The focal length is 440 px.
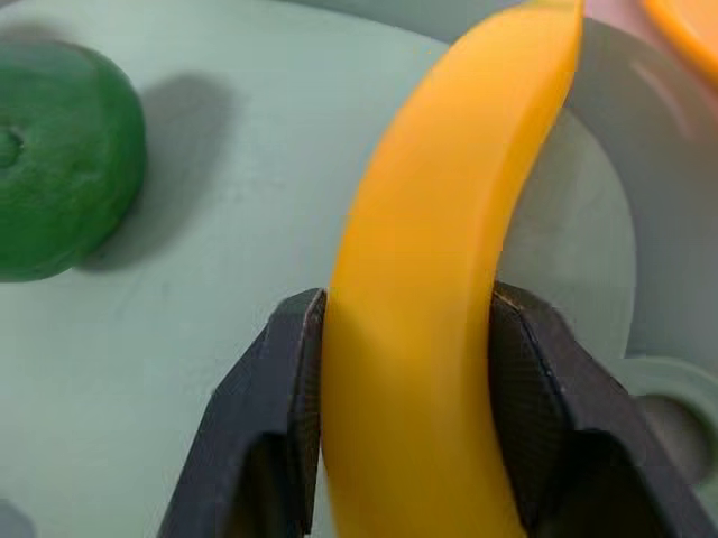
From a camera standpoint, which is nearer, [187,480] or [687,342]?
[187,480]

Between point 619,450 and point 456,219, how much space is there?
1.76 inches

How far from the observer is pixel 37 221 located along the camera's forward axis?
0.347 feet

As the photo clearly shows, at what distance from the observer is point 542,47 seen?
0.093 meters

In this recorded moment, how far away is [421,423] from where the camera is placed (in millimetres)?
74

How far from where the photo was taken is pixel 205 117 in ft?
0.456

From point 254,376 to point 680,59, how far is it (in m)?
0.125

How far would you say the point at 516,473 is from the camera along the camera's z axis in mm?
71

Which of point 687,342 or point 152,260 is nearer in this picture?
point 687,342

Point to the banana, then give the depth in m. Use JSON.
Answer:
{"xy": [449, 280], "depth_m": 0.079}

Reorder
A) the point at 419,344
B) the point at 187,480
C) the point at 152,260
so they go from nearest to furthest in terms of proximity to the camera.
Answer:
the point at 187,480, the point at 419,344, the point at 152,260

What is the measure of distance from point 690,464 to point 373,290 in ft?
0.220

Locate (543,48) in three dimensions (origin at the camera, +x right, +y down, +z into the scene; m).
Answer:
(0.040, -0.046, 0.093)

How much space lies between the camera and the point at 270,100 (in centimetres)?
13.6

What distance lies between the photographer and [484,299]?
8.0 cm

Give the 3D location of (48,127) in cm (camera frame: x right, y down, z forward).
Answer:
(-7.2, -3.4, 10.5)

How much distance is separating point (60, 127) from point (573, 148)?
12.5 centimetres

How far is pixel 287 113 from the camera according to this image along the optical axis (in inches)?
5.20
